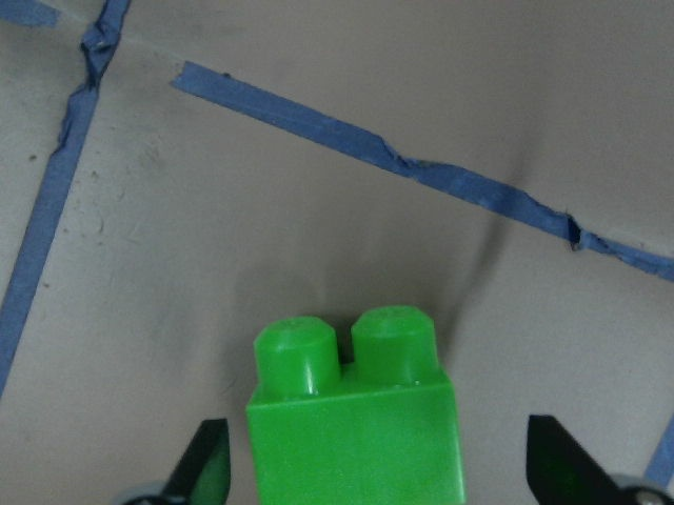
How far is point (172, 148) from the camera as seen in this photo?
6.64 inches

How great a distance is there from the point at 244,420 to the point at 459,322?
0.09 m

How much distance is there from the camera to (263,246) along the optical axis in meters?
0.17

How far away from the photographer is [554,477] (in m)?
0.13

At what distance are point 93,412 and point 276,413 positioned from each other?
0.08 m

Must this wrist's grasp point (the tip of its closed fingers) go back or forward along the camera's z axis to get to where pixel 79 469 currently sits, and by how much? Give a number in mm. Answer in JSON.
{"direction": "forward", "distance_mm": 21}

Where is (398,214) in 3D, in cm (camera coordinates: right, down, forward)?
(2.1, -1.4, 16.8)

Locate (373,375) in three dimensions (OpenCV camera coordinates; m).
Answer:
(0.011, 0.037, 0.148)

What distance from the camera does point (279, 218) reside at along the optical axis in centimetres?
17.0

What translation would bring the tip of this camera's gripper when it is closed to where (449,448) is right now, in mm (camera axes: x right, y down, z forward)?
(20, -1, -18)

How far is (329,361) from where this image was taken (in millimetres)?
150

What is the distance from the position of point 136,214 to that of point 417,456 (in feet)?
0.40

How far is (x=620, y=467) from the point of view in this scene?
0.572ft

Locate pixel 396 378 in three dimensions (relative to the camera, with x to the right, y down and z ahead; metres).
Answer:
(0.017, 0.037, 0.145)

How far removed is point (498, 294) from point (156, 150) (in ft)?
0.42

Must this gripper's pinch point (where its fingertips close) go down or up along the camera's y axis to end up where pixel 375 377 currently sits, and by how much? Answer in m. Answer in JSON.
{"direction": "up", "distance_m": 0.020}

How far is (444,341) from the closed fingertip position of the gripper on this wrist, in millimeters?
39

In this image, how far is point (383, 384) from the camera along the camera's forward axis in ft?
0.48

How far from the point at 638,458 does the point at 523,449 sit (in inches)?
1.62

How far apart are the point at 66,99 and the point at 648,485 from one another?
0.25 metres

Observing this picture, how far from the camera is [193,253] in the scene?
0.564 feet

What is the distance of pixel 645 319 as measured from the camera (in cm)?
16.9
